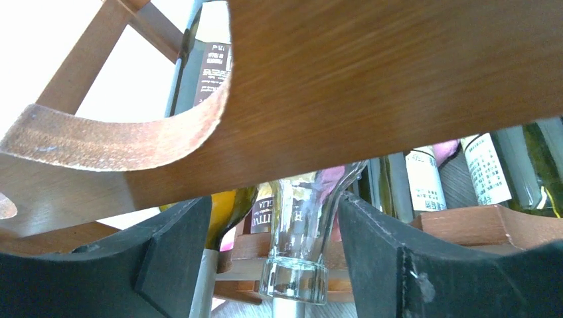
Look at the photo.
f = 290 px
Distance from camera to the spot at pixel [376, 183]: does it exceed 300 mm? no
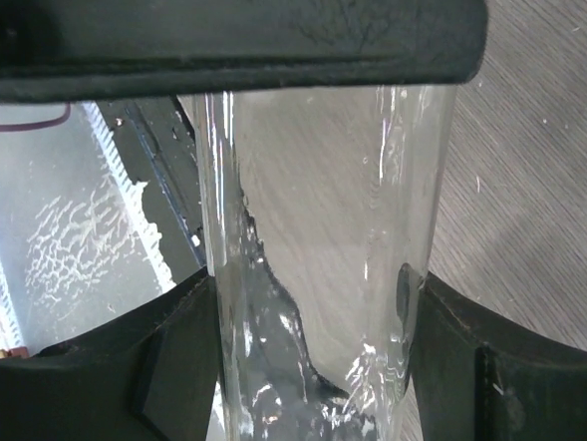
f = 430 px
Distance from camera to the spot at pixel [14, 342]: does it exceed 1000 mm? no
